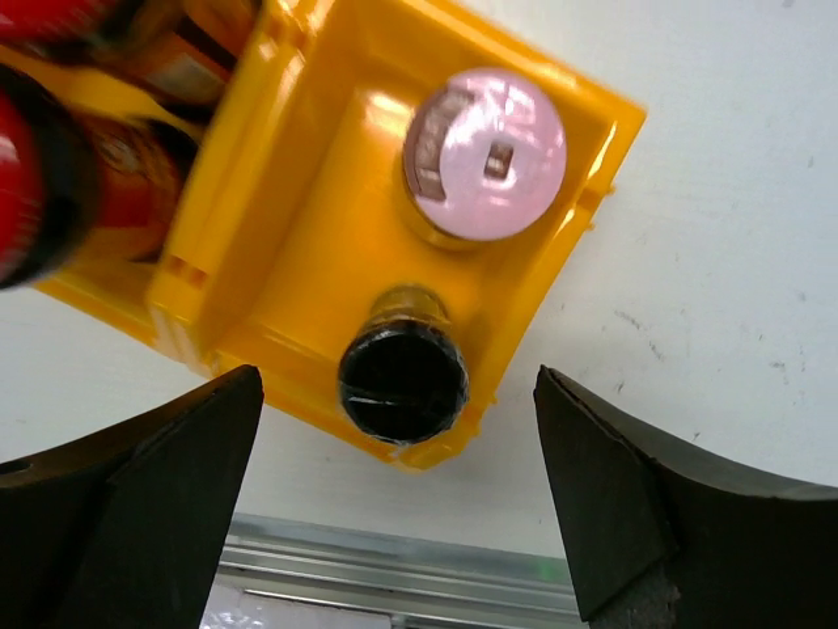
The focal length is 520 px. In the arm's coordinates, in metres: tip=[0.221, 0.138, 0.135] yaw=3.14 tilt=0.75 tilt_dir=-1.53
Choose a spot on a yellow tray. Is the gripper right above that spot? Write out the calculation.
Yellow tray: pixel (292, 235)
Going straight down, the gripper lands at: (399, 375)
Gap right in the picture ≈ -0.062 m
Gap up in the picture ≈ 0.044 m
Picture right, in the arm's axes = (cos(yaw), sin(yaw)) = (cos(3.14), sin(3.14)) = (-1.000, 0.002)
Picture up, in the arm's axes = (-sin(yaw), cos(yaw)) = (-0.002, -1.000)
Move = gap right * picture right + gap up * picture up = -0.062 * (-1.000, 0.002) + 0.044 * (-0.002, -1.000) = (0.062, -0.044) m
Target = tip + move = (0.221, 0.138) + (0.062, -0.044) = (0.283, 0.094) m
Distance to move = sqrt(0.062^2 + (-0.044)^2) = 0.076 m
Lined up (within 0.02 m)? 0.076 >= 0.02, so no
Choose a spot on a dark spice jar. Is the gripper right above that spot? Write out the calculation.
Dark spice jar: pixel (92, 184)
Going straight down, the gripper lands at: (399, 375)
Gap right in the picture ≈ -0.093 m
Gap up in the picture ≈ 0.056 m
Picture right, in the arm's axes = (cos(yaw), sin(yaw)) = (cos(3.14), sin(3.14)) = (-1.000, 0.002)
Picture up, in the arm's axes = (-sin(yaw), cos(yaw)) = (-0.002, -1.000)
Move = gap right * picture right + gap up * picture up = -0.093 * (-1.000, 0.002) + 0.056 * (-0.002, -1.000) = (0.093, -0.056) m
Target = tip + move = (0.221, 0.138) + (0.093, -0.056) = (0.314, 0.082) m
Distance to move = sqrt(0.093^2 + (-0.056)^2) = 0.109 m
Lined up (within 0.02 m)? 0.109 >= 0.02, so no
